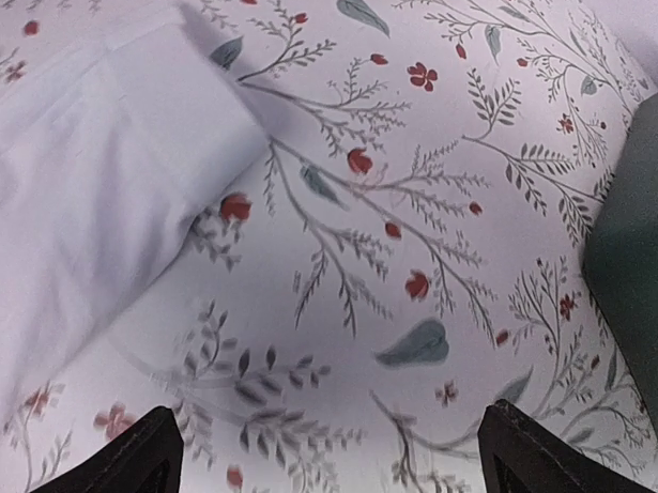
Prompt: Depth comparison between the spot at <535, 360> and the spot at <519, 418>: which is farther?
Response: the spot at <535, 360>

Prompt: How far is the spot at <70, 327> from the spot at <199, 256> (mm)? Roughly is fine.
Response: 57 mm

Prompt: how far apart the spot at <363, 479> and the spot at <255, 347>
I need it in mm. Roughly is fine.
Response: 72 mm

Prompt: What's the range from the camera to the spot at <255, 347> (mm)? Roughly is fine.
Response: 125 mm

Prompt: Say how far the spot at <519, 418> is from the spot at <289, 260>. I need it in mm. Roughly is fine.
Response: 92 mm

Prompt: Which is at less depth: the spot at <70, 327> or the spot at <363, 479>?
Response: the spot at <70, 327>

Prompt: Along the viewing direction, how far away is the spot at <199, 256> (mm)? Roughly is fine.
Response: 124 mm

